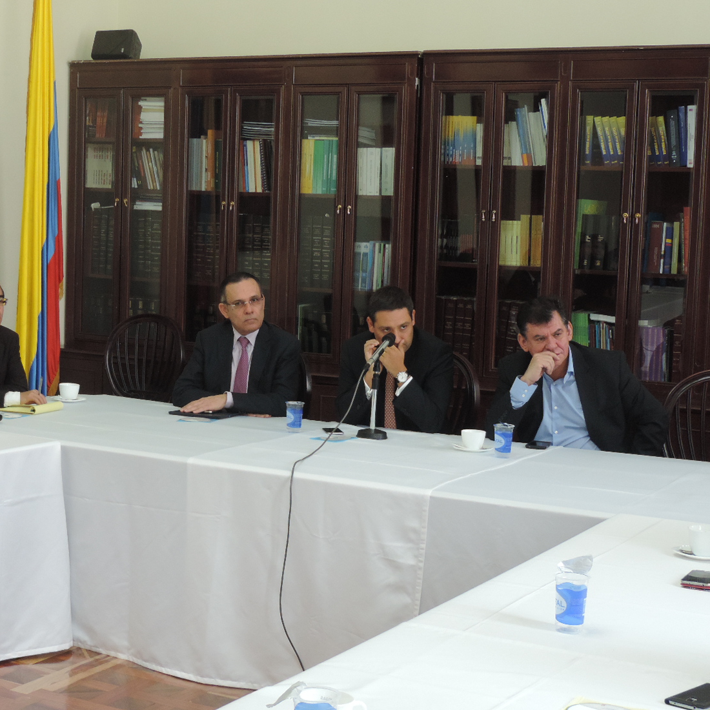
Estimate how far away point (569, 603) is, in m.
3.02
